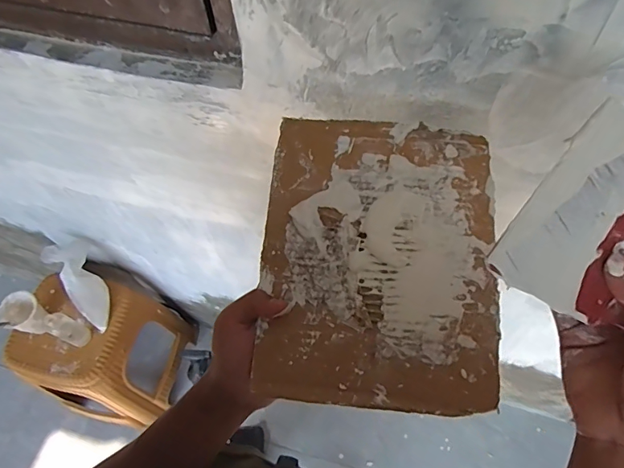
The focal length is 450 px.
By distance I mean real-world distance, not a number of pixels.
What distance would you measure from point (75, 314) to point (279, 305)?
3.344 feet

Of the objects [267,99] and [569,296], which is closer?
[569,296]

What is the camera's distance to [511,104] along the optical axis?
434mm

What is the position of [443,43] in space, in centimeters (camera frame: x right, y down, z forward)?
(11.7, -16.9, 39.8)

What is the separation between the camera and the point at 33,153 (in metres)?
0.78

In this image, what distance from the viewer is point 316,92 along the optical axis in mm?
488

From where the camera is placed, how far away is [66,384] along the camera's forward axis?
3.468ft

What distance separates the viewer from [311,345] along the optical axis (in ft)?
1.16

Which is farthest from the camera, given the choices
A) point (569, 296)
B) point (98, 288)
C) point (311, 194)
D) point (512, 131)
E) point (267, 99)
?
point (98, 288)

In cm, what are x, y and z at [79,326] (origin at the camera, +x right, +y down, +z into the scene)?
(-56.4, 22.3, 108.4)

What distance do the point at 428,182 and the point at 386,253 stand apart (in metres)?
0.08

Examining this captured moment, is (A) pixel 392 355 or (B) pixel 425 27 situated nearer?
(A) pixel 392 355

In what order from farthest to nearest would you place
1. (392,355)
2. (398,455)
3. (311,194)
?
(398,455) → (311,194) → (392,355)

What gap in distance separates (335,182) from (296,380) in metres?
0.17

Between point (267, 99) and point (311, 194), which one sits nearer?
point (311, 194)

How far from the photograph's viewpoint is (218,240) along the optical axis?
90.1 centimetres

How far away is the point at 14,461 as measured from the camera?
4.418ft

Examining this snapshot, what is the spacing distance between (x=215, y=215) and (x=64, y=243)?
0.54 meters

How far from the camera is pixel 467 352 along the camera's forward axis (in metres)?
0.34

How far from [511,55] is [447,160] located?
10.7cm

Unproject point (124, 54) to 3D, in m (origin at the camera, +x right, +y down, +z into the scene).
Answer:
(-0.228, -0.218, 0.542)

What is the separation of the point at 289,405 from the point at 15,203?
3.068 feet

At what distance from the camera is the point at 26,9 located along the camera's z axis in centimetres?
54.2
